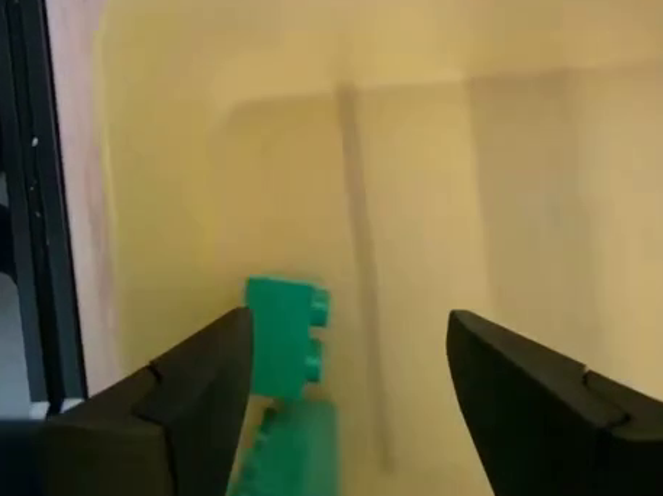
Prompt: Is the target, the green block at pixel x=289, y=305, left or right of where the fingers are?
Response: Left.

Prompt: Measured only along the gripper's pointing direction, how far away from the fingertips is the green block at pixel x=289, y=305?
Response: About 2.1cm.

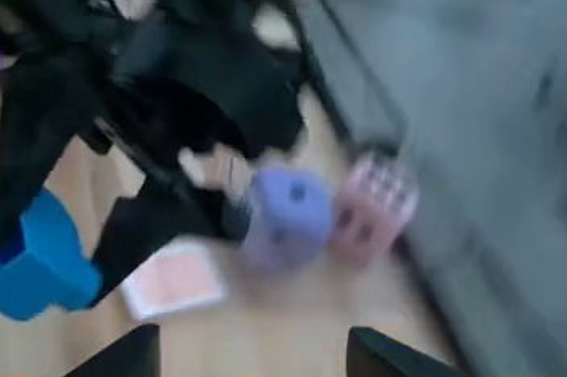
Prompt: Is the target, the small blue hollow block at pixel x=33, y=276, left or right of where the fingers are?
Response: Left.

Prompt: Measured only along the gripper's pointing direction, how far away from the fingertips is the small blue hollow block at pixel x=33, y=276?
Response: About 10.2cm.

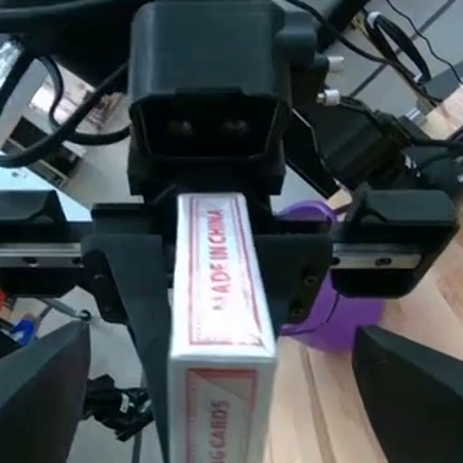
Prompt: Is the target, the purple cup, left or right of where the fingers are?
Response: Right.

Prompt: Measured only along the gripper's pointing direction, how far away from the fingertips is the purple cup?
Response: About 35.7cm.

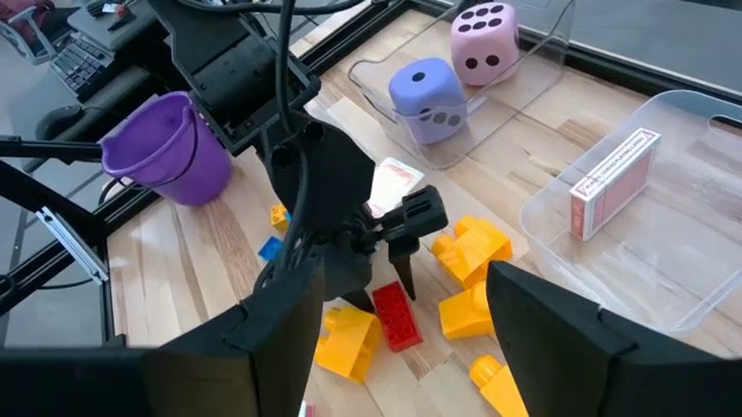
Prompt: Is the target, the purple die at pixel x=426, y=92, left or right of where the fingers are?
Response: Right.

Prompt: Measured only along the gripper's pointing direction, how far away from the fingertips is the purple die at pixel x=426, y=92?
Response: About 37.5cm.

